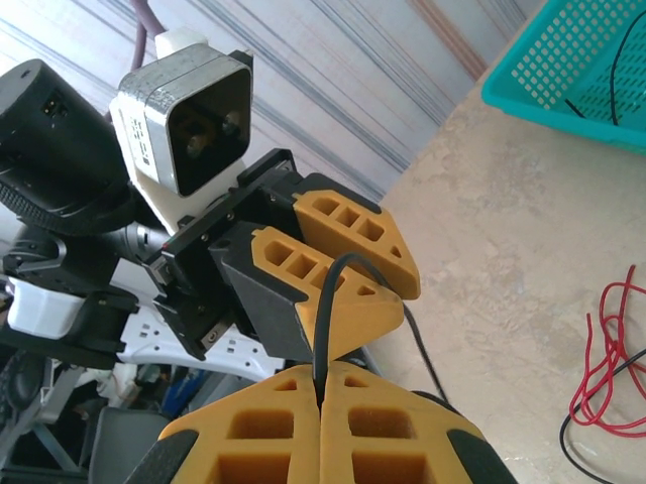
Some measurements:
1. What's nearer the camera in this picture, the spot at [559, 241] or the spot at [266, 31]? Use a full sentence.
Of the spot at [559, 241] and the spot at [266, 31], the one in front from the camera's view is the spot at [559, 241].
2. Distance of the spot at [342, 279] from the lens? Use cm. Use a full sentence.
From the viewpoint of this photo, the spot at [342, 279] is 15.1 cm away.
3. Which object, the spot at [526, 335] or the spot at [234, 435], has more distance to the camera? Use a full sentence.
Ranking the spot at [526, 335] and the spot at [234, 435] by depth, the farther comes out as the spot at [526, 335].
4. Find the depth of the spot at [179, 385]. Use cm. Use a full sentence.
Measured from the camera, the spot at [179, 385] is 101.6 cm away.
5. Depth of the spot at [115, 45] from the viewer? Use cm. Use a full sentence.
The scene depth at the spot at [115, 45] is 56.8 cm.
